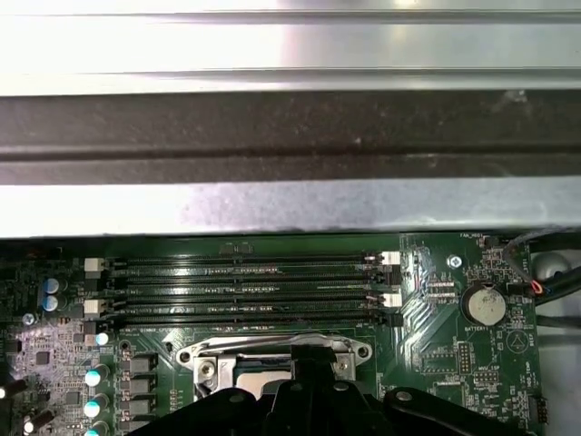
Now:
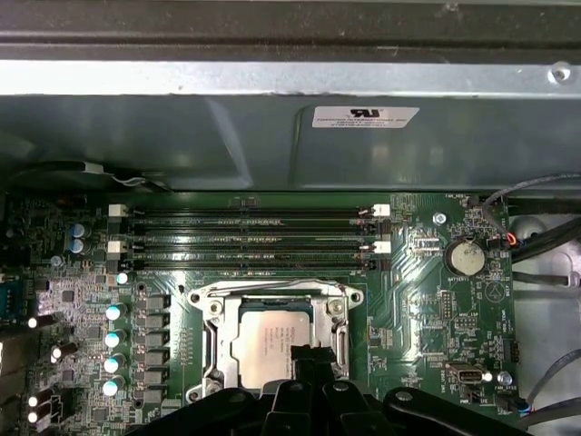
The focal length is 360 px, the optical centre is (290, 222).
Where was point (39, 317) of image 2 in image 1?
[10, 383]
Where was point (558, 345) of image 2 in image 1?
out of view
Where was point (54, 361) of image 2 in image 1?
[26, 434]
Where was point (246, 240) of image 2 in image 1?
[240, 290]
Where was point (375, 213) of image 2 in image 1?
[383, 261]
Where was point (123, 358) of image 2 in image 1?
[106, 426]
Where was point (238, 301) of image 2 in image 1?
[232, 360]
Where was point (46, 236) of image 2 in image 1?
[18, 291]
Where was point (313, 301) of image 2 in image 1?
hidden
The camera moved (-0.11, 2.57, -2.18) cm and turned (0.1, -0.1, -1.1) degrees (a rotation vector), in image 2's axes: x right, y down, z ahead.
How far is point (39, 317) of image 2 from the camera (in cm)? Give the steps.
Match in image 1: (10, 383)
Lens distortion: small
Without the rotation = (10, 383) rotated by (-0.1, 0.1, 1.1) degrees = (8, 378)
Shift in y = 378 - 317 = 61 px
Pixels from centre = 378 - 222 = 156 px
Depth = (focal length × move down - pixels from centre × move ahead) / shift = (360 × 2.57 - 156 × (-2.18)) / 61 = (925.2 - (-340.08)) / 61 = 1265.28 / 61 = 20.7 cm
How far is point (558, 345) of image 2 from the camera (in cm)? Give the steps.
Match in image 1: out of view, so can't triangulate
Depth by eye ≈ 22.7 cm
